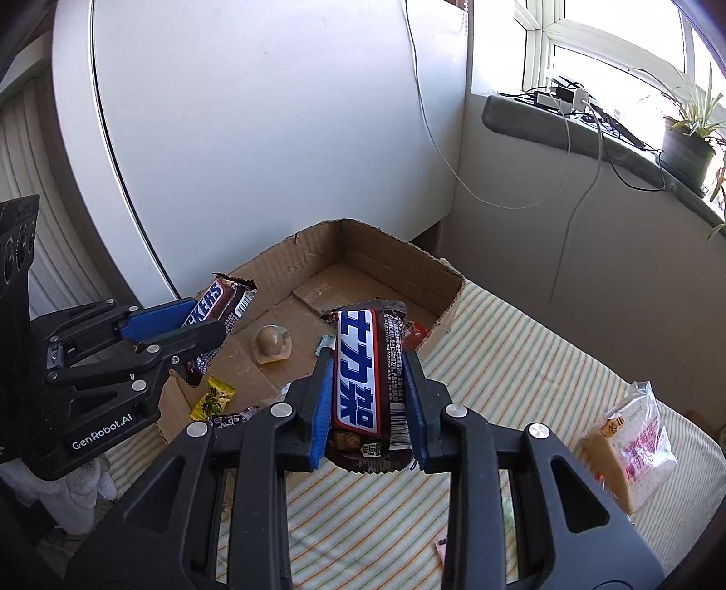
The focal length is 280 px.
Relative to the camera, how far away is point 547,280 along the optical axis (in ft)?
1.80

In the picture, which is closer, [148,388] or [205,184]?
[148,388]

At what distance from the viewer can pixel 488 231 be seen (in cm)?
62.0

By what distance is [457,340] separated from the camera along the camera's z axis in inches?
10.30

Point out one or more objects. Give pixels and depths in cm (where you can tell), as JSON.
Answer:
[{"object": "striped cloth", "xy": [522, 363], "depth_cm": 23.5}, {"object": "bagged bread", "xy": [630, 445]}, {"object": "box", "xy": [390, 259], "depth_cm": 29.2}]

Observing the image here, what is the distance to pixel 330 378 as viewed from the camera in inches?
3.90

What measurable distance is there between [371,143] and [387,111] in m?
0.06

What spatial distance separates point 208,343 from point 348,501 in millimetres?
145

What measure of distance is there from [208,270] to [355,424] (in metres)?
0.27

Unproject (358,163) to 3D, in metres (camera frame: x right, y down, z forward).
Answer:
(-0.008, -0.181, 0.381)

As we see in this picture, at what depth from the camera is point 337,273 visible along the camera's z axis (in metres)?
0.33

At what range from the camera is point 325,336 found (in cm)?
26.1

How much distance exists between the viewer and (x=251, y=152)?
0.26 metres

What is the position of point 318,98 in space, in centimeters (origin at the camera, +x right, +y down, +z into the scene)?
(-5.4, -22.5, 27.6)

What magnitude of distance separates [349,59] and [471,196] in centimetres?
44.6

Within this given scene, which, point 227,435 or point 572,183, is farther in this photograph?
point 572,183

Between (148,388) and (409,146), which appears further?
(409,146)

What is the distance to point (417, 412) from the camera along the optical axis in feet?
0.25
